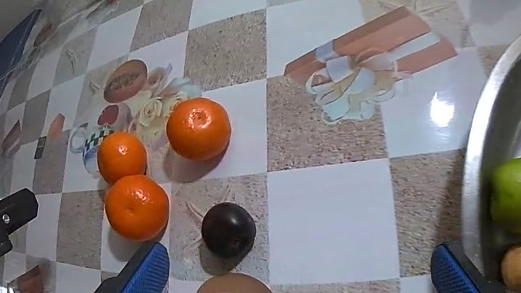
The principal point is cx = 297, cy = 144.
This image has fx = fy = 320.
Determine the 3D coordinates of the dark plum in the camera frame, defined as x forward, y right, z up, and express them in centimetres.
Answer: (15.0, -3.4, -3.7)
